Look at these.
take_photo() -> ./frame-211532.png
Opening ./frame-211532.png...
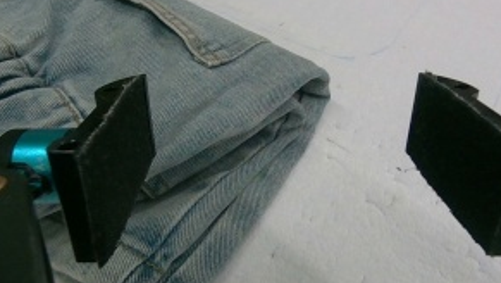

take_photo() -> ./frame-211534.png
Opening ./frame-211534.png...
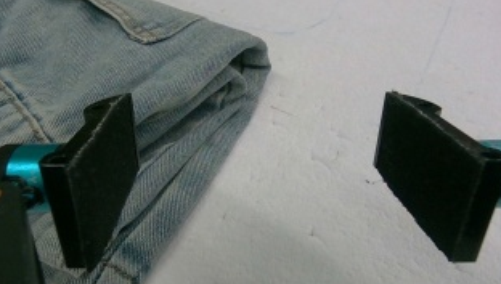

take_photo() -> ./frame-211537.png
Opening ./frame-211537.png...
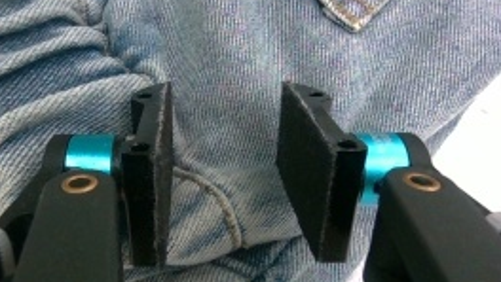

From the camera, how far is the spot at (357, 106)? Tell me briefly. It's about 5 inches away.
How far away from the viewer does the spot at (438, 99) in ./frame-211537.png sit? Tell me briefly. That's 5 inches.
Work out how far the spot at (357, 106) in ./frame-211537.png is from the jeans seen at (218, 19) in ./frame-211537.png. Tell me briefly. The distance is about 2 inches.
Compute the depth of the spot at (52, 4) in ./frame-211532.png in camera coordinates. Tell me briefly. It's about 8 inches away.
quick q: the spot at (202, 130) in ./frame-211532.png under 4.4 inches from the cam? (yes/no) No.
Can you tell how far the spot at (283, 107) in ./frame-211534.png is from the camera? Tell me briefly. It's about 8 inches away.
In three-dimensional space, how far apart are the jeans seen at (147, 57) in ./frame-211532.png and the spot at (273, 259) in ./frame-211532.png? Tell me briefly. I'd say 4 inches.
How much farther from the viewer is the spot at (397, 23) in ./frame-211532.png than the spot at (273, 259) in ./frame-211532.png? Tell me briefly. My estimate is 4 inches.
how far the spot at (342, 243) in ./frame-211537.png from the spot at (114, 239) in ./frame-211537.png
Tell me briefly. Somewhere around 2 inches.
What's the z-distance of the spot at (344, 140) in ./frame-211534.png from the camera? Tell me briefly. About 7 inches.
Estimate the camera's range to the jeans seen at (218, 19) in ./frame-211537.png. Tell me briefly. Approximately 5 inches.
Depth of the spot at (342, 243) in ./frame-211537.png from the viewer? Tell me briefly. Depth: 3 inches.
